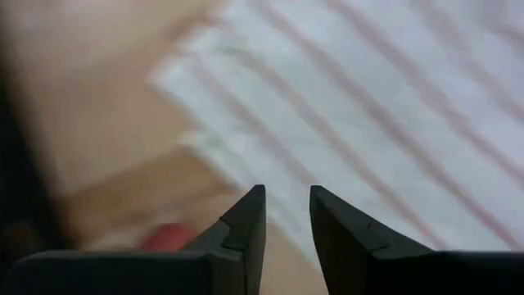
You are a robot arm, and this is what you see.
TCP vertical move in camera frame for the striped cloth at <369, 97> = up
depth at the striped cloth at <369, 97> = 18.7 centimetres
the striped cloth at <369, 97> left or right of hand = right
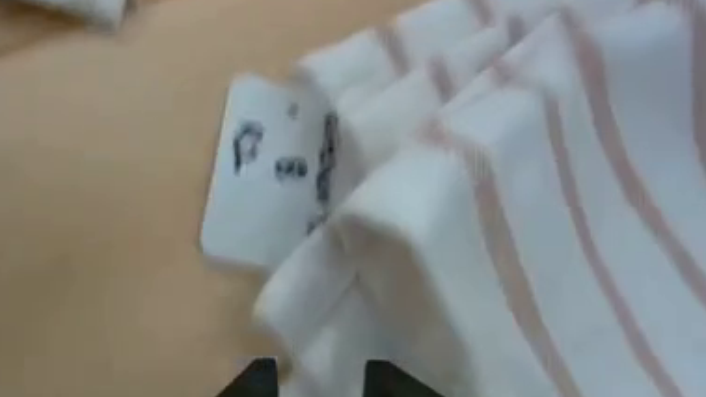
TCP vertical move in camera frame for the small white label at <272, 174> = up
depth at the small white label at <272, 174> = 14.7 centimetres
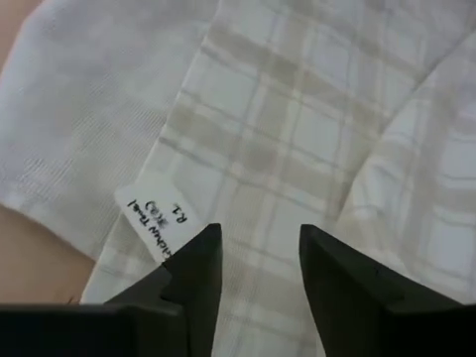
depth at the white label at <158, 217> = 17.5 centimetres
